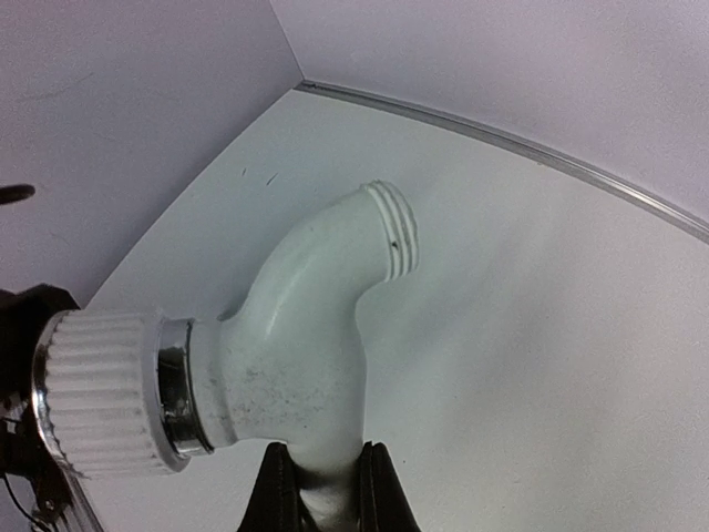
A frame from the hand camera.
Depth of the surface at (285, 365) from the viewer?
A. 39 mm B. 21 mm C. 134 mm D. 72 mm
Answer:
D
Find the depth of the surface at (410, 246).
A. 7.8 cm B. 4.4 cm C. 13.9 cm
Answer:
A
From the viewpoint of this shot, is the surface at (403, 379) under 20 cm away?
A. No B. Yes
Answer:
A
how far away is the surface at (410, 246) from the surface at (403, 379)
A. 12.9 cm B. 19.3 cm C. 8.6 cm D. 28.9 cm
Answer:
D
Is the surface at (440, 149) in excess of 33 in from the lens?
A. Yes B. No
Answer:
B
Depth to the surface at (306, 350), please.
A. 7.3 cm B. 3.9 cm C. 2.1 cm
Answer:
A
